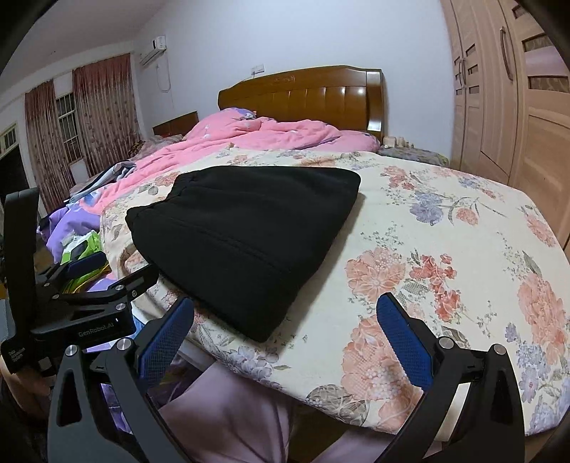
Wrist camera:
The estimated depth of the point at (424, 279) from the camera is 20 cm.
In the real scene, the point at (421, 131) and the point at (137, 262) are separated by 193 cm, point to point.
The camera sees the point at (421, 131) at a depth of 138 cm.
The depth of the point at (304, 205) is 26 cm.
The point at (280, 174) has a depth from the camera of 33 cm.
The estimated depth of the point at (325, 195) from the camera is 29 cm.
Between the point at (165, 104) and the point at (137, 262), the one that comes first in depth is the point at (137, 262).
